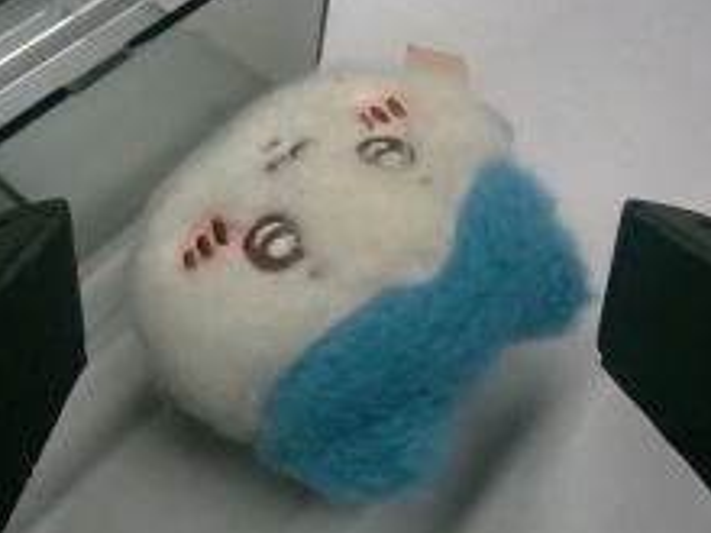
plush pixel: <350, 272>
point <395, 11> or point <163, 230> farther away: Point <395, 11>.
